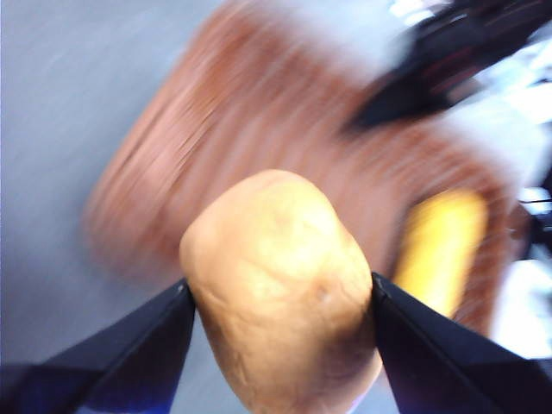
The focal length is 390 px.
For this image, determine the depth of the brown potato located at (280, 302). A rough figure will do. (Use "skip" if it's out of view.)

About 10 centimeters.

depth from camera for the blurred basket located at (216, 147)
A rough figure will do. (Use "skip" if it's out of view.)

About 35 centimeters.

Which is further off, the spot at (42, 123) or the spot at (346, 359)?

The spot at (42, 123).

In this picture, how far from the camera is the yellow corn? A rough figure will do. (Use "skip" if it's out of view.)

About 34 centimeters.

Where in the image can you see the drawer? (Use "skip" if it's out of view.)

skip

